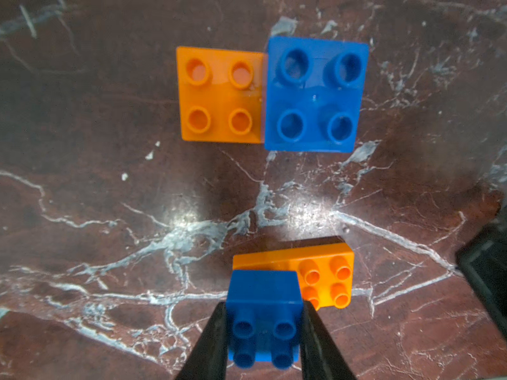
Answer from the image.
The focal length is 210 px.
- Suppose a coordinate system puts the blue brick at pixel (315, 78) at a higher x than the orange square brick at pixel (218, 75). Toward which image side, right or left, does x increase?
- Right.
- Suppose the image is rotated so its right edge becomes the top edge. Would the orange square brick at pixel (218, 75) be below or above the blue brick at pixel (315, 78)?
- Below.
